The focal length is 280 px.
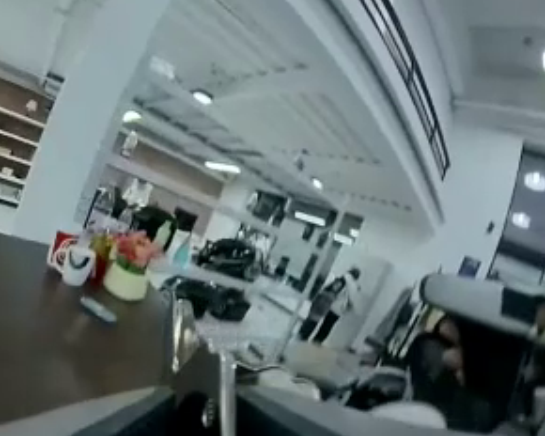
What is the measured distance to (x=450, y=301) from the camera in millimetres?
174

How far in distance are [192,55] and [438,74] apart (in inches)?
143.21

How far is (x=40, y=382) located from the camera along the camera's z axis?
0.261m

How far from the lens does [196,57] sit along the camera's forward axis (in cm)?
261.3

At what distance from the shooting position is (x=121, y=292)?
2.153 feet

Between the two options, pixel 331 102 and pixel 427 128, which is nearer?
pixel 331 102

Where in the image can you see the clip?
(228,414)

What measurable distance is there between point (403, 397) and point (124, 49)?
62.32 inches

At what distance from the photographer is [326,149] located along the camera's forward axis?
12.930 ft

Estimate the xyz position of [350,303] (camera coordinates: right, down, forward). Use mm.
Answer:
(1355, 1413, 4739)

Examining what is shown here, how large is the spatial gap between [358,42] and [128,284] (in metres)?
2.049

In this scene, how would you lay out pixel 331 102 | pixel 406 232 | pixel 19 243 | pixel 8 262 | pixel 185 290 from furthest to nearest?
pixel 406 232, pixel 331 102, pixel 185 290, pixel 19 243, pixel 8 262

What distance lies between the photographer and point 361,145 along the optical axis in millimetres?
3385

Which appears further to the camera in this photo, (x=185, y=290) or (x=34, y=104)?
(x=34, y=104)

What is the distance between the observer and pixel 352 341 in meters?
4.787

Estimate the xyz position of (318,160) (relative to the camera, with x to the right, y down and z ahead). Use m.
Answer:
(0.718, -0.884, 4.484)

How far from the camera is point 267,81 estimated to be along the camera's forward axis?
2.551 m

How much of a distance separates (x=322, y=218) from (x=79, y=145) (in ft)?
17.850
